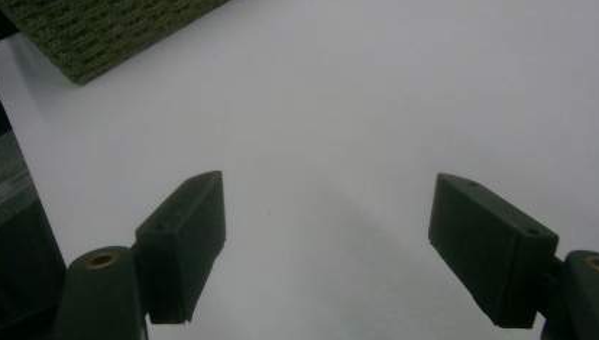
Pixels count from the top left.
> Taking depth into account, what's the distance between the basket near (102,32) and pixel (268,47)? Roughly is fine. Don't use digits.
seventeen centimetres
> please estimate depth for the basket near (102,32)
Roughly is fine. Don't use digits.
thirty-two centimetres
> Could you work out the distance between pixel (336,93) and pixel (369,155)? Roughly is fine. Don't use digits.
seven centimetres
> Of pixel (369,155) and pixel (178,288), which is a longer way from the camera?
pixel (369,155)
> I'm trying to tell which is farther from the camera, pixel (268,47) or pixel (528,104).
pixel (268,47)
> Along the viewing direction, how far away is pixel (336,93)? Roughly is fine. Don't use digits.
twenty-seven centimetres
